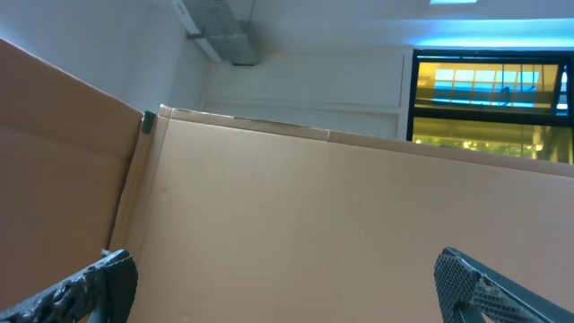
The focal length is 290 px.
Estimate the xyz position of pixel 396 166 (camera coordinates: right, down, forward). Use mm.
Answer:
(286, 11, 762)

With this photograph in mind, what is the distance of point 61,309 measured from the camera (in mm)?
63

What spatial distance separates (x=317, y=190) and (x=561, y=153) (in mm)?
2676

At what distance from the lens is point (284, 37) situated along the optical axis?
2897 mm

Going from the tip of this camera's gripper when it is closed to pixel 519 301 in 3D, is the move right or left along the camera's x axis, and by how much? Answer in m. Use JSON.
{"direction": "right", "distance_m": 0.053}

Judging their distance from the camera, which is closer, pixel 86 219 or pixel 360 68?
pixel 86 219

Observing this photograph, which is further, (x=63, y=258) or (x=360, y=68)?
(x=360, y=68)

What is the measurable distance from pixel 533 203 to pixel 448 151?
0.226 metres

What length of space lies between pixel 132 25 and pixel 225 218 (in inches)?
94.91

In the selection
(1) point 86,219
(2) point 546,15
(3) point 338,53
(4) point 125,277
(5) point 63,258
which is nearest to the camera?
(4) point 125,277

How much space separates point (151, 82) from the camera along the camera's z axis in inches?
101.64

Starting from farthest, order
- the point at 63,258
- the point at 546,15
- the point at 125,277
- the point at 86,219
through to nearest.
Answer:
1. the point at 546,15
2. the point at 86,219
3. the point at 63,258
4. the point at 125,277

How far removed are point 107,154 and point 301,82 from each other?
237.5 cm

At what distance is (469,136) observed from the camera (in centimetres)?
252.5

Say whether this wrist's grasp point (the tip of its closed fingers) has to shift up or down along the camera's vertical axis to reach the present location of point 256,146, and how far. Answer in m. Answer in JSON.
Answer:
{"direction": "up", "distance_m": 0.077}

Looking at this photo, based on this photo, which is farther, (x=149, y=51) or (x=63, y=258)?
(x=149, y=51)

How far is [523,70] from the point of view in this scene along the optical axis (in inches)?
98.28

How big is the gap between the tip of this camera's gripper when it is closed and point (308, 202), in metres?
0.682

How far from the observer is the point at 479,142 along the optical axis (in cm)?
250.0

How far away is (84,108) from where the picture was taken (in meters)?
0.659

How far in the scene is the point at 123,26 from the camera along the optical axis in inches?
93.81

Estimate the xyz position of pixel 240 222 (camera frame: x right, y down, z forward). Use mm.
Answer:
(-127, 162, 786)

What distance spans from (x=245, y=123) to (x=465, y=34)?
2469mm

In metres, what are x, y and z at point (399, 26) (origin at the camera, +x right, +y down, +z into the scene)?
(0.970, -1.176, 2.507)

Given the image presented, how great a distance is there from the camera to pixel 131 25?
245.3 cm

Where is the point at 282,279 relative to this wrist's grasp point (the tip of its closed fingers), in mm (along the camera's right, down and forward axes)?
(-11, 264, 642)

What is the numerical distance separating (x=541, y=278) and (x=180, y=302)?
2.873 feet
